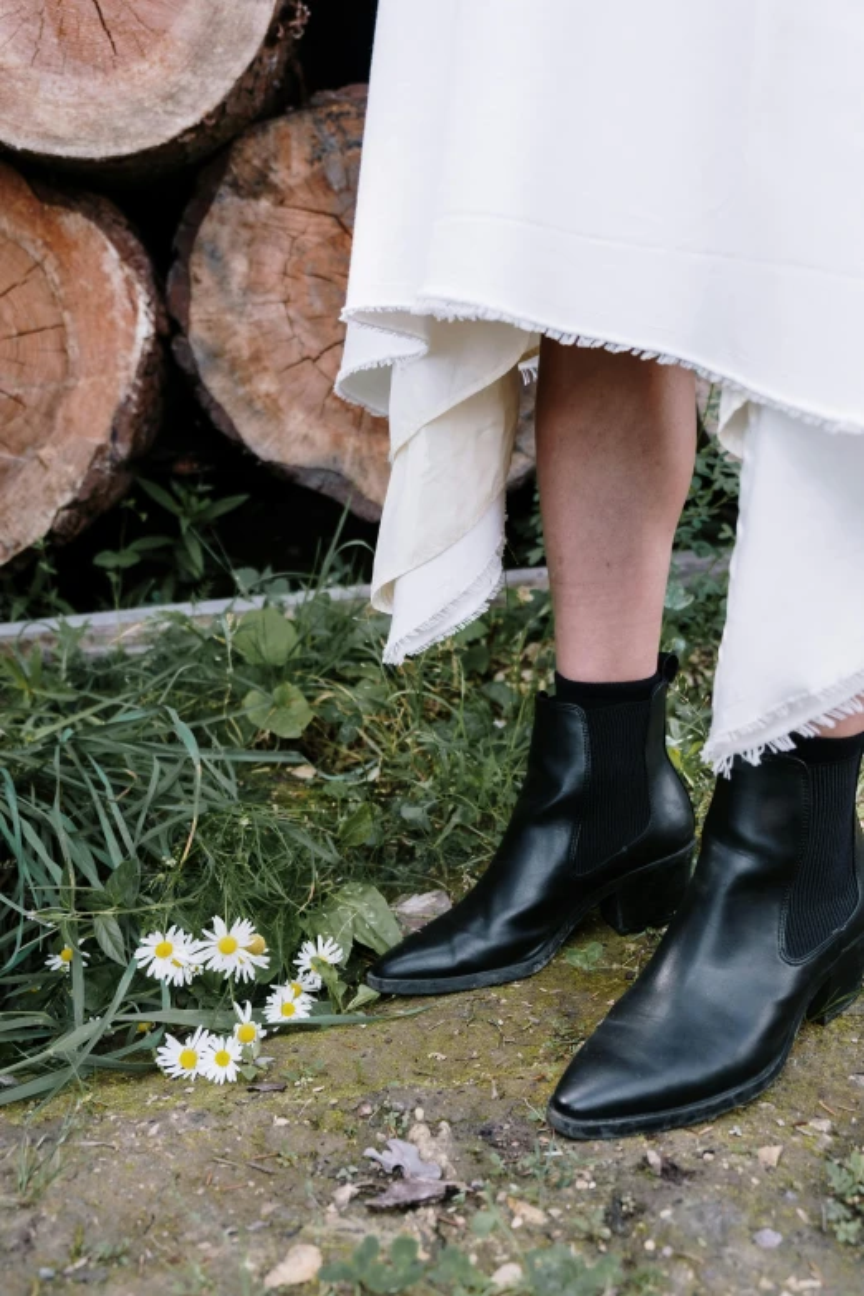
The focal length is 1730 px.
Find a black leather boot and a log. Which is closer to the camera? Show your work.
Black leather boot: pixel (566, 851), depth ≈ 108.4 cm
Log: pixel (283, 302), depth ≈ 154.7 cm
Compare the depths: 108.4 < 154.7
Answer: black leather boot
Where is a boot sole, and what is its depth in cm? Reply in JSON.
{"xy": [538, 957], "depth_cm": 109.5}
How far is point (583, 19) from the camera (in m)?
0.895
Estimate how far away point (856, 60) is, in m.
0.867
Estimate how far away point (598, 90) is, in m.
0.896
